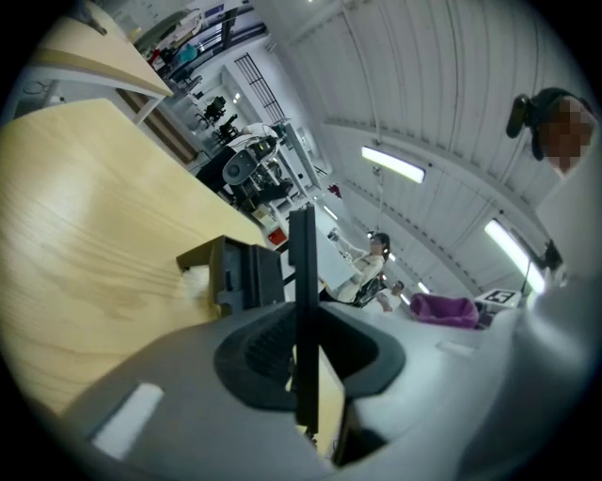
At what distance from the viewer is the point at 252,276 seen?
14.4 cm

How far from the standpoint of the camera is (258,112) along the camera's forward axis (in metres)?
5.615

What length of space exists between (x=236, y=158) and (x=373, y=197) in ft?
10.751

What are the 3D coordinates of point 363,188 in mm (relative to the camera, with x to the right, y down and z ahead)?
(1671, -1291, 3570)

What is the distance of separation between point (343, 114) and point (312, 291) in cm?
328.5

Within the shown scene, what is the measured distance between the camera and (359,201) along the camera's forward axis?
4.087 m

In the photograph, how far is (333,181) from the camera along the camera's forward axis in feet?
13.015

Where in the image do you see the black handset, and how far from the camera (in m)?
(262, 276), 0.155 m

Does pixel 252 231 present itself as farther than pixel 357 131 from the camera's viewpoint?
No

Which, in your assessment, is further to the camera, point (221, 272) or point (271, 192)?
point (271, 192)

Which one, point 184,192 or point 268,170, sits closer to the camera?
point 184,192

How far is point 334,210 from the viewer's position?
514.7 centimetres

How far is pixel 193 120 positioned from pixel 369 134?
4.303m

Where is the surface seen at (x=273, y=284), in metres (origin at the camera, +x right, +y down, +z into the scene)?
(-0.036, 0.062, 0.172)

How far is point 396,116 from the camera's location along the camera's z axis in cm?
138.3

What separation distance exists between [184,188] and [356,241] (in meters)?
4.988

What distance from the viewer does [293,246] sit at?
111mm

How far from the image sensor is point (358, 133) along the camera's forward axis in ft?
6.942
